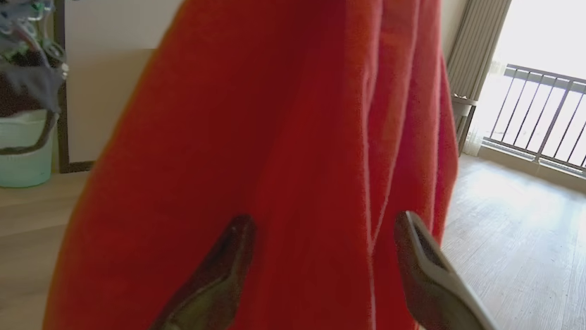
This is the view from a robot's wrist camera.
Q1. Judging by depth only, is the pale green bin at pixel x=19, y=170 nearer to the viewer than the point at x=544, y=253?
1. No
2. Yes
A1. 2

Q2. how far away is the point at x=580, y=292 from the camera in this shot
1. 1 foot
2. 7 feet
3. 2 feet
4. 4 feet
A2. 4

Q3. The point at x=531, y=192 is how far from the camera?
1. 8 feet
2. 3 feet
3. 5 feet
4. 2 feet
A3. 1

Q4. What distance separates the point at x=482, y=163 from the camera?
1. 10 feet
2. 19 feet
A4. 1

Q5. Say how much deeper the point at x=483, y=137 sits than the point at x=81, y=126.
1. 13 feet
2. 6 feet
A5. 2

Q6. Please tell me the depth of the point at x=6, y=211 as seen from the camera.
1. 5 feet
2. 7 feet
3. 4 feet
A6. 3

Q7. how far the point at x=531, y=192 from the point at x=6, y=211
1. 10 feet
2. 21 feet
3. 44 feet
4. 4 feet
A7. 1

